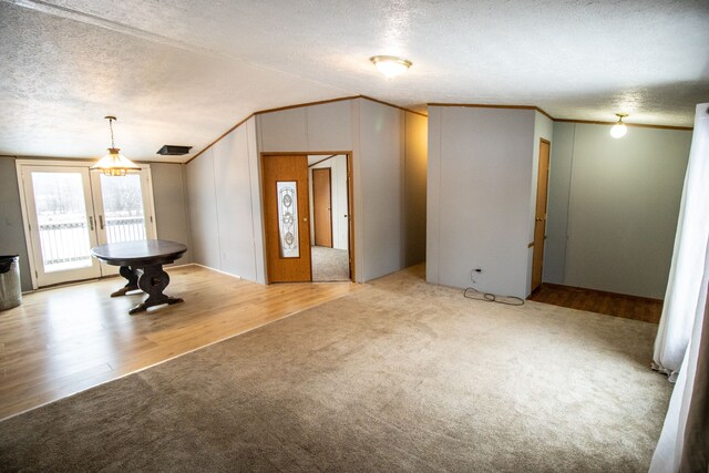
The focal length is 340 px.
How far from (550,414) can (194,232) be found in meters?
7.22

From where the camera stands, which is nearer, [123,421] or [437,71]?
[123,421]

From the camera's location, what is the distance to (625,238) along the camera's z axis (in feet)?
16.5

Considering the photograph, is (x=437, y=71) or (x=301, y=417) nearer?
(x=301, y=417)

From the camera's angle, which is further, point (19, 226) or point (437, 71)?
point (19, 226)

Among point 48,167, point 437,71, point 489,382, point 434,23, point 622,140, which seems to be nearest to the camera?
point 434,23

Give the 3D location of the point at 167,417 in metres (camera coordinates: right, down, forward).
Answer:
(-1.31, 1.27, 2.42)

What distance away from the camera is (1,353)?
11.4 ft

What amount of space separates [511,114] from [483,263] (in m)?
2.08

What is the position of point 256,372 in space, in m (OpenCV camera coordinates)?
(-0.85, 1.18, 2.98)

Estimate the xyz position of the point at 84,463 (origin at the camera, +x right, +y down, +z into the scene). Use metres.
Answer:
(-1.59, 1.33, 2.02)

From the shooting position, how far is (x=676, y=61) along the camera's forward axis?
7.75 ft

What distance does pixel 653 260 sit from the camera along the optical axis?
489 cm

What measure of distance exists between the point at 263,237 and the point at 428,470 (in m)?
4.36

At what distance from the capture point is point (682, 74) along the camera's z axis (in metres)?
2.63

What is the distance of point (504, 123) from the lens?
4.66 m

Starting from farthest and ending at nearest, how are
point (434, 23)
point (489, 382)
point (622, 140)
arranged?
point (622, 140), point (489, 382), point (434, 23)

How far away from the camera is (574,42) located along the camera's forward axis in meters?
2.22

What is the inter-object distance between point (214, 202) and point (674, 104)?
6.84 m

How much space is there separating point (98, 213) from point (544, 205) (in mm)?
7791

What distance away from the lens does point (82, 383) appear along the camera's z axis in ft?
9.48

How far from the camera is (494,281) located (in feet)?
16.3

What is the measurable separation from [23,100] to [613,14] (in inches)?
215
